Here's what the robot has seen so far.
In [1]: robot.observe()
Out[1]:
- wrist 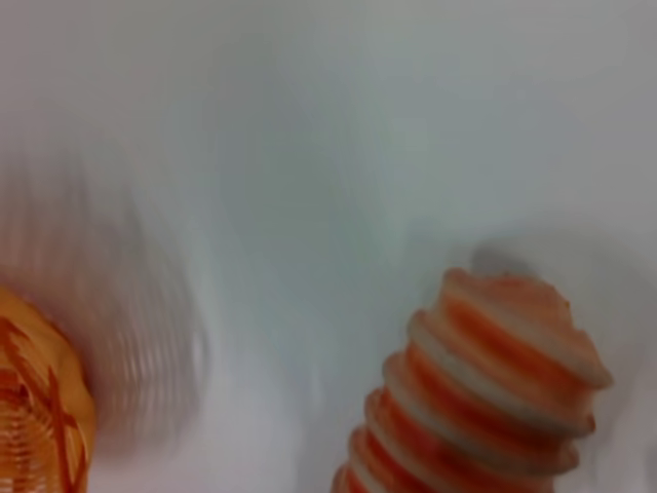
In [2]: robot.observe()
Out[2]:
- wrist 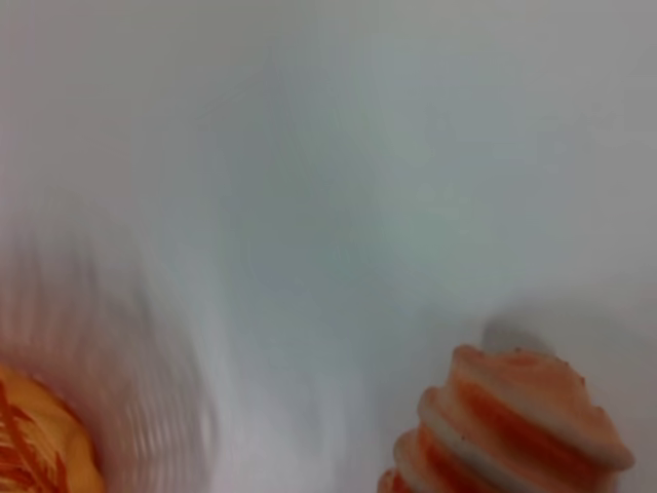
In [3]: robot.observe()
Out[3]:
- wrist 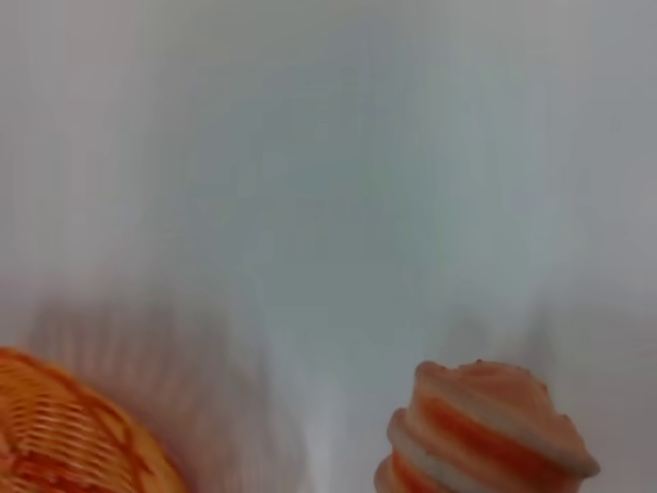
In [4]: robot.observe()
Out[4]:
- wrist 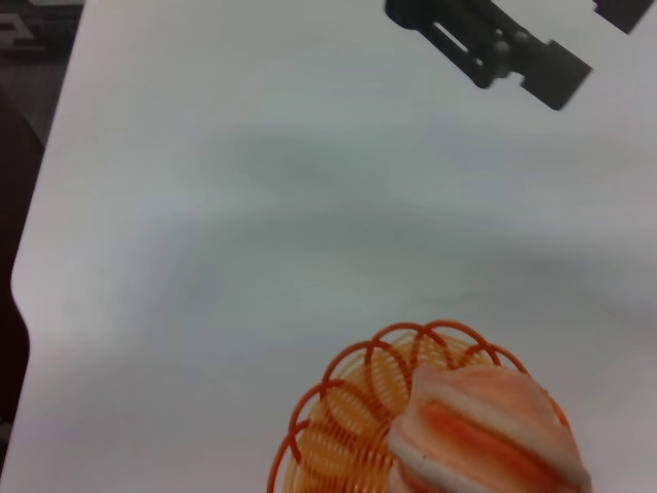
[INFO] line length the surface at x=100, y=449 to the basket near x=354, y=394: 140 millimetres
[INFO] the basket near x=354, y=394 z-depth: 300 millimetres
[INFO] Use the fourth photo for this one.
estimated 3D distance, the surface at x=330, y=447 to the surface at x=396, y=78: 290 millimetres
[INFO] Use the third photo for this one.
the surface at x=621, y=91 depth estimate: 202 millimetres
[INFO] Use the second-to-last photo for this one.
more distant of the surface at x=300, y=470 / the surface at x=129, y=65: the surface at x=129, y=65
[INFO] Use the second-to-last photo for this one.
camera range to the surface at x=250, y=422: 264 millimetres
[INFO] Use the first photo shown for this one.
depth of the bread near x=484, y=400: 176 millimetres
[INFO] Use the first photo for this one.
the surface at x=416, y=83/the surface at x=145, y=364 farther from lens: the surface at x=145, y=364
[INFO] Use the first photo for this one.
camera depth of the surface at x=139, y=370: 264 millimetres
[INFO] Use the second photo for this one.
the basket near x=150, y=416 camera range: 257 millimetres
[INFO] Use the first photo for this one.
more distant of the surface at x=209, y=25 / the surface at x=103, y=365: the surface at x=103, y=365
